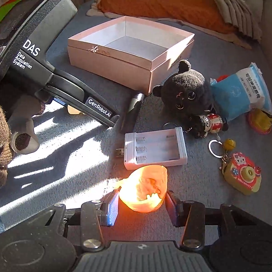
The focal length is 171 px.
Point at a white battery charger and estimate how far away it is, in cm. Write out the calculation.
Position in the image: (155, 148)
Opposite edges: (123, 152), (185, 145)
Size in pixels = √((185 − 123)² + (152 − 145)²) = 62 px
Actual size ≈ 7.5 cm
Depth = focal length × actual size ÷ size in pixels = 171 × 7.5 ÷ 62 = 20.7 cm
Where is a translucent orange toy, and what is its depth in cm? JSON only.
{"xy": [143, 190], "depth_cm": 14.1}
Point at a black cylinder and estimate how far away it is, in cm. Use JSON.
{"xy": [132, 111], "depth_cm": 24.2}
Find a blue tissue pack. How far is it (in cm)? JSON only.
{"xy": [240, 91], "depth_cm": 22.2}
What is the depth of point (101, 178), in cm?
20.5
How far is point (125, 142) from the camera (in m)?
0.213
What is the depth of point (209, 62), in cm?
36.1
